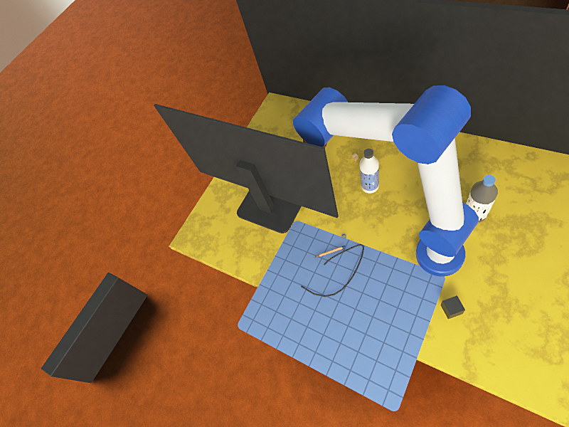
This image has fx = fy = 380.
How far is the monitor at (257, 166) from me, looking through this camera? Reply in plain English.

The camera is 45.8 in from the monitor at (257, 166).

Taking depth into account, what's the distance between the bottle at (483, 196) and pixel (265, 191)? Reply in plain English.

Estimated: 25.9 in.

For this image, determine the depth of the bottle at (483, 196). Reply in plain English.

Roughly 42.9 in from the viewpoint.

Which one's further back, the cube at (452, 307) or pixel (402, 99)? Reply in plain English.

Pixel (402, 99) is further.

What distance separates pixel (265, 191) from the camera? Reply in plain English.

Somewhere near 50.1 in.

